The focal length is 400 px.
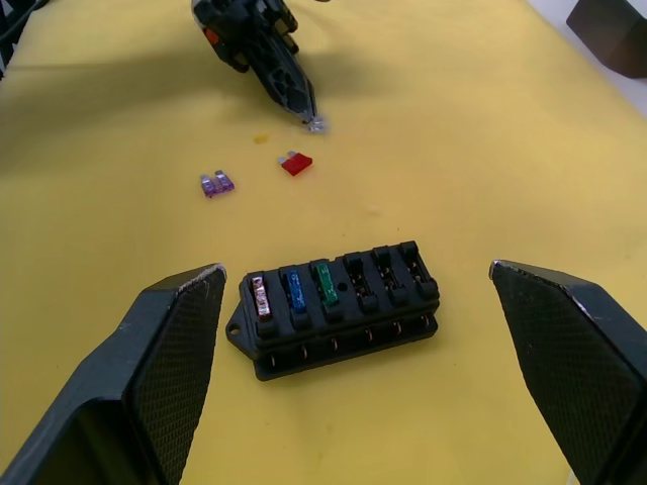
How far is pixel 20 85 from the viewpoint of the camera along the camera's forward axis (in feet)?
1.00

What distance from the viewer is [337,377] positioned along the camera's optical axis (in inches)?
7.85

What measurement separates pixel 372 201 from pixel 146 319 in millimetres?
215

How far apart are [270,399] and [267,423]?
0.01 meters

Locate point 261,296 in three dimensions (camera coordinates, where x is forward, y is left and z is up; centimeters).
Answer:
(18.3, 2.8, -2.6)

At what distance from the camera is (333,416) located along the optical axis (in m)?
0.19

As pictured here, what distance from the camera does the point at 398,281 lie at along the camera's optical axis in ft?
0.66

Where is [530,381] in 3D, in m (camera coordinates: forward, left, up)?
(0.087, -0.046, -0.031)

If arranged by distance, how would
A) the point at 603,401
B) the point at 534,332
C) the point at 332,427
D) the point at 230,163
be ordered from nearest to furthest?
1. the point at 603,401
2. the point at 534,332
3. the point at 332,427
4. the point at 230,163

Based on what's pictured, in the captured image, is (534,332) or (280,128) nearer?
(534,332)

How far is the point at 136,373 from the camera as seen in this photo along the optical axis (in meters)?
0.06

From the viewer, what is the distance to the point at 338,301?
0.19 m

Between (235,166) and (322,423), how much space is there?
175 millimetres

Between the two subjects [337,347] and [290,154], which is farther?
[290,154]

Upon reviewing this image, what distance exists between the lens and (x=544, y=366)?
81 mm

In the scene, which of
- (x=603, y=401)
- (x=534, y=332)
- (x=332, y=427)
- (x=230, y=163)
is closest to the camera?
(x=603, y=401)

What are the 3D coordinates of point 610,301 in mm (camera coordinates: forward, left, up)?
(71, -53, -11)

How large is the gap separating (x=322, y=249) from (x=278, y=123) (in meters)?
0.12

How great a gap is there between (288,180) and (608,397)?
0.23m

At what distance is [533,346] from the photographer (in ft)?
0.28

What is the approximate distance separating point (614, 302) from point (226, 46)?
0.30 m

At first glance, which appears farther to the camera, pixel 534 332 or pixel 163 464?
pixel 534 332

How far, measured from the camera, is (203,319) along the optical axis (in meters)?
0.09
